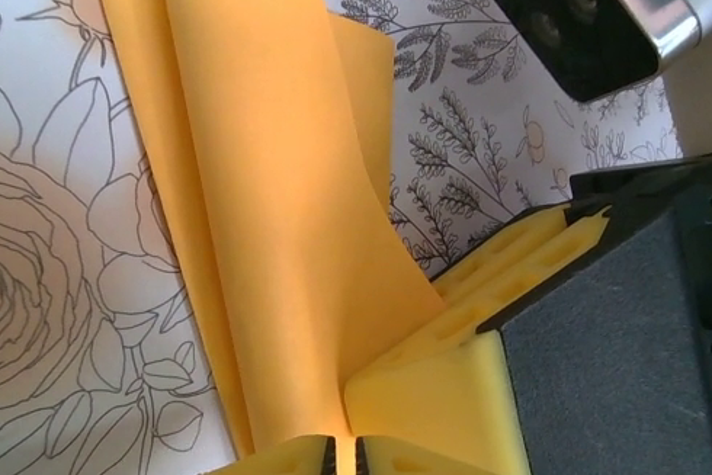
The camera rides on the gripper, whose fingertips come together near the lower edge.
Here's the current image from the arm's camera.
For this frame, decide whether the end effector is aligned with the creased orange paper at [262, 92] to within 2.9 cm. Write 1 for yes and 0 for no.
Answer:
0
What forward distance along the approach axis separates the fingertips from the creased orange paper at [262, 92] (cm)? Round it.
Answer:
About 4 cm
